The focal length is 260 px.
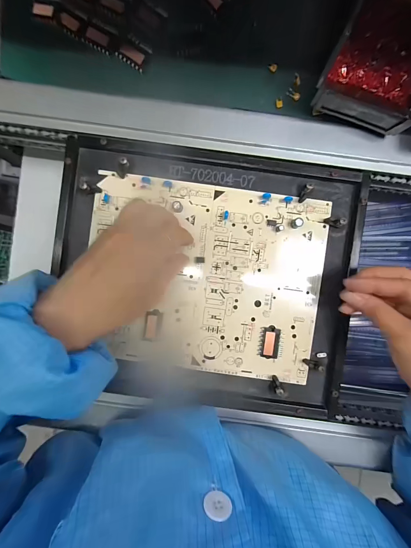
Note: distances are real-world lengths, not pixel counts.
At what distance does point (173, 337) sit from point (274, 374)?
0.121 meters

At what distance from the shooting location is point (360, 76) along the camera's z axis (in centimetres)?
26.7

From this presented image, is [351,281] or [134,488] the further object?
[351,281]

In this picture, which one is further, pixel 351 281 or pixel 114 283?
pixel 351 281

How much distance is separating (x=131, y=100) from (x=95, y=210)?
127 mm

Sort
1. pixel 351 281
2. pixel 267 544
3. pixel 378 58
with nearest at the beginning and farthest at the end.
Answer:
pixel 267 544 < pixel 351 281 < pixel 378 58

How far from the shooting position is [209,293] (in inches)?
11.37

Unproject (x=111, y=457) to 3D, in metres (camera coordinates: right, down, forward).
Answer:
(-0.071, 0.138, 0.193)

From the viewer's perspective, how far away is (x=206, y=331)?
0.952 ft

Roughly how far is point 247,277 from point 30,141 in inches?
12.34

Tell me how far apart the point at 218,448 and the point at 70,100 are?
37.5cm

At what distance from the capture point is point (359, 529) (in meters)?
0.182

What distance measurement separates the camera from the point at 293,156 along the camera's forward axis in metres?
0.280

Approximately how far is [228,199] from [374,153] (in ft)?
0.564

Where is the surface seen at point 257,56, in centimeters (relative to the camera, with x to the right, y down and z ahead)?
(5.6, -23.7, 28.0)

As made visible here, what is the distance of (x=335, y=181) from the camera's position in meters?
0.285

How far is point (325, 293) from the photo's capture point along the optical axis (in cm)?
28.8

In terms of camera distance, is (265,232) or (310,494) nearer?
(310,494)

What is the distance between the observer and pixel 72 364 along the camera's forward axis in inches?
6.84

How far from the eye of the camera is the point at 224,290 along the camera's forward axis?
28.9 cm

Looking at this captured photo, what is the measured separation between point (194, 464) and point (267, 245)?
0.216 metres

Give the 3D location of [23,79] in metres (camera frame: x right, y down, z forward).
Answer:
(-0.194, -0.207, 0.274)

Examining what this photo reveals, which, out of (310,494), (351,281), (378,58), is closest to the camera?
(310,494)
